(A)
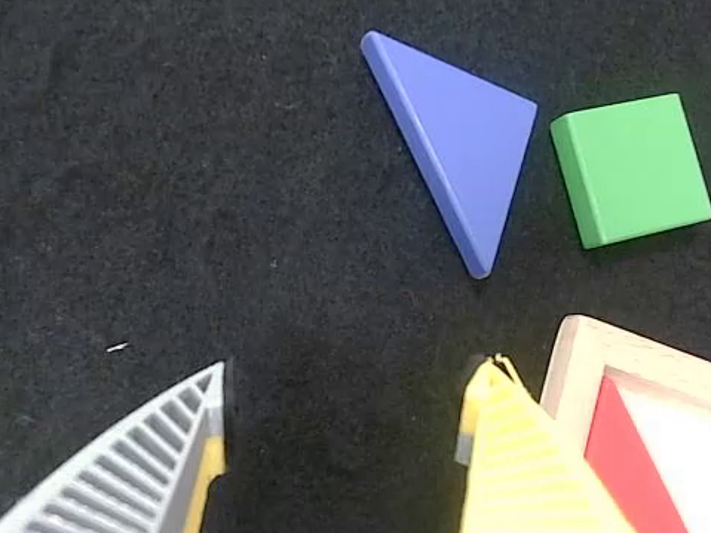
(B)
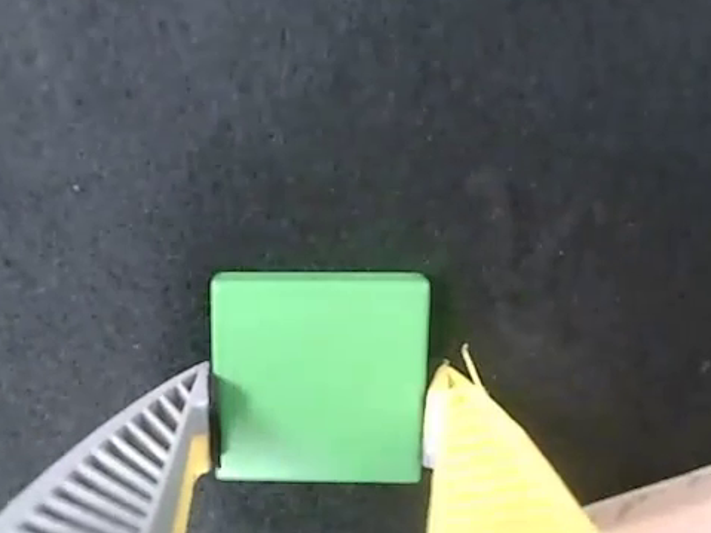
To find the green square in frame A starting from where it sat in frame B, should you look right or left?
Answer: Right
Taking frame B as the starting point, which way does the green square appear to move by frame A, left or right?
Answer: Right
